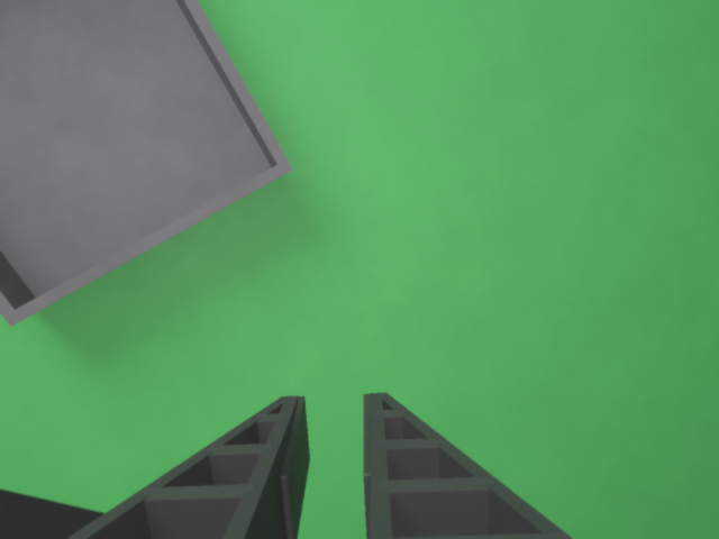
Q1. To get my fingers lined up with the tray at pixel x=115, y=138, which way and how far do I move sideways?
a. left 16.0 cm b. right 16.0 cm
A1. a.

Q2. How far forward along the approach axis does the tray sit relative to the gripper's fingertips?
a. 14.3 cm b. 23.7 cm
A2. b.

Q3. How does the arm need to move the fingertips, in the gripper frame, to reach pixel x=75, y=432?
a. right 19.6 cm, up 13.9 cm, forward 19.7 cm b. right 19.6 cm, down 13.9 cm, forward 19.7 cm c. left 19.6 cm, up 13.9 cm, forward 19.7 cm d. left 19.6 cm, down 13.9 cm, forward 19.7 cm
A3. d.

